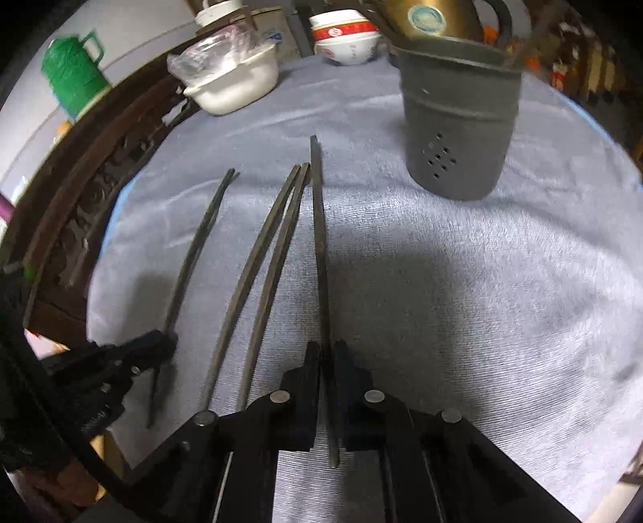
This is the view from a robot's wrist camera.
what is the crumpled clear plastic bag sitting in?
a white bowl
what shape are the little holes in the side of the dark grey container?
round
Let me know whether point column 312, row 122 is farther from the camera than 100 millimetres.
Yes
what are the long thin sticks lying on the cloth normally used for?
picking up food
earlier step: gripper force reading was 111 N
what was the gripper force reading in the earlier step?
111 N
